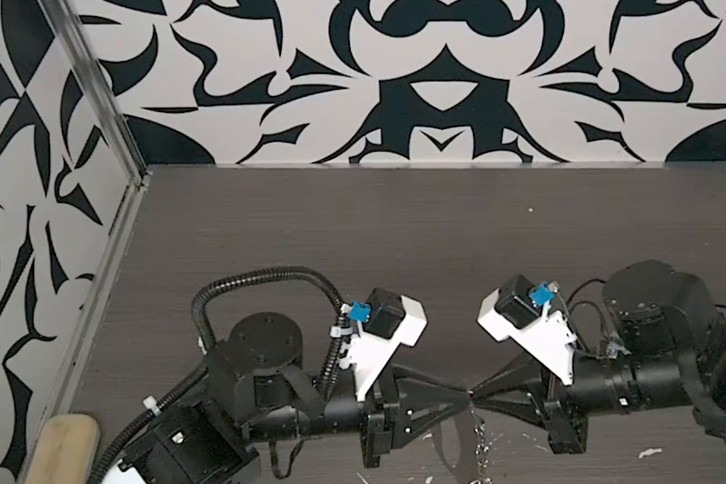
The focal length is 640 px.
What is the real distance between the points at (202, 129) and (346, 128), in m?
0.270
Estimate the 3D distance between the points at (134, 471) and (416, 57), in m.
0.808
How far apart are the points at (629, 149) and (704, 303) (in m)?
0.853
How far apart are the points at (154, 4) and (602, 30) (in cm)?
72.3
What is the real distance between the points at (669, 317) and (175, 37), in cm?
92.3
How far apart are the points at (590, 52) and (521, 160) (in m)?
0.260
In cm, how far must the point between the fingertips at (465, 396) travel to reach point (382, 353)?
11.1
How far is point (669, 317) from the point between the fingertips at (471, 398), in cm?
21.3
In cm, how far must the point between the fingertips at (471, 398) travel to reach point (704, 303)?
23.1
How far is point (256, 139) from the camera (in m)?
1.227
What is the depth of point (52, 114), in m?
1.018
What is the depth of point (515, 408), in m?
0.579
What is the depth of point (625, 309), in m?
0.464
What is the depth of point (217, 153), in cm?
125.9
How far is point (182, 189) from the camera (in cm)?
121.9
